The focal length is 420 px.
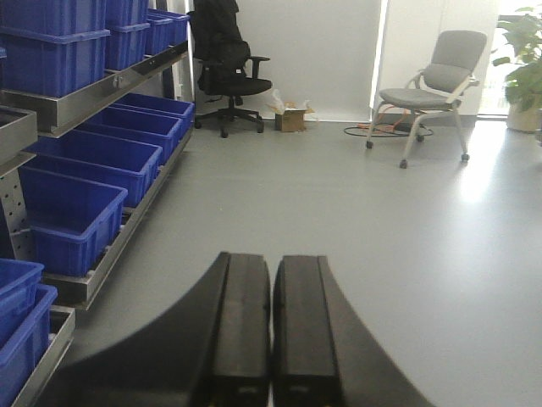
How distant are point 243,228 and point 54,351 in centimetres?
108.2

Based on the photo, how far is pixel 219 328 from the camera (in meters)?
0.087

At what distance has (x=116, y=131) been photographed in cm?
207.7

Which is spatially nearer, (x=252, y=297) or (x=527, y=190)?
(x=252, y=297)

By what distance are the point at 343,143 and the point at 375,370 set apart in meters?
3.203

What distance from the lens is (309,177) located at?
2.585m

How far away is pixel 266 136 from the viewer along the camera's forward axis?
11.025 ft

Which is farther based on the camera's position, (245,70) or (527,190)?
(245,70)

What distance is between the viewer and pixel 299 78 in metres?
3.634

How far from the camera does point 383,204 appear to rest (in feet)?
7.410

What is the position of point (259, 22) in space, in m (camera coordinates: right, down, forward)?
(-0.014, -1.340, 3.491)

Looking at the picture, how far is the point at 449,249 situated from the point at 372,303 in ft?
1.830

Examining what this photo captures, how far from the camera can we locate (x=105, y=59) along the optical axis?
57.60 inches

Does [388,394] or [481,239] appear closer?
[388,394]

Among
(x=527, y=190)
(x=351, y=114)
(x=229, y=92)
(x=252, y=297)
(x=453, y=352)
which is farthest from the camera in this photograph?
(x=351, y=114)

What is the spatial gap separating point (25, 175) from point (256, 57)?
91.59 inches

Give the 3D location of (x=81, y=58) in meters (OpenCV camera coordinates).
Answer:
(-0.489, -0.341, 1.152)

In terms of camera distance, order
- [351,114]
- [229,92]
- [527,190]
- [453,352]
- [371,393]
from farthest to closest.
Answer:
[351,114], [229,92], [527,190], [453,352], [371,393]

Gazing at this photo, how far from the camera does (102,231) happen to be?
4.435ft

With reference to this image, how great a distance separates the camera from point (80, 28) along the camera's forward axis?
110.2 centimetres

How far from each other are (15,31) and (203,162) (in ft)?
6.061

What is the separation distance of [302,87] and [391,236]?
2.038m

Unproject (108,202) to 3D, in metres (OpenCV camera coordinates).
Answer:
(-0.539, 0.064, 1.490)
